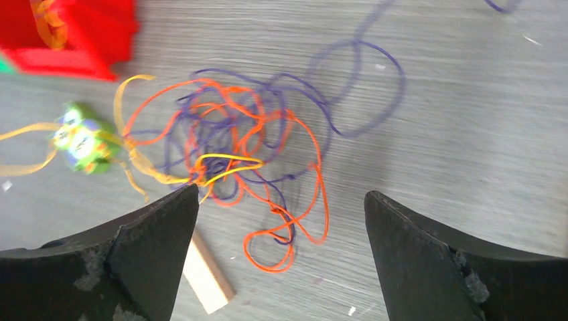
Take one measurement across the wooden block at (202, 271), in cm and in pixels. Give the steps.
Physical span ≈ 2.9 cm
Edges: (188, 280), (215, 264)
Span in the image = sqrt((215 - 188)^2 + (280 - 264)^2) = 31 px
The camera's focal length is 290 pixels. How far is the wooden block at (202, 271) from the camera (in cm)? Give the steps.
Depth = focal length * physical span / span in the image = 290 * 2.9 / 31 = 27.1 cm
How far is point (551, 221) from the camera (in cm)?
19.1
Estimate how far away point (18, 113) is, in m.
0.341
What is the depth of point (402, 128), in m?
0.216
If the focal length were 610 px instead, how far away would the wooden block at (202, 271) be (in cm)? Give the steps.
Depth = focal length * physical span / span in the image = 610 * 2.9 / 31 = 57.1 cm
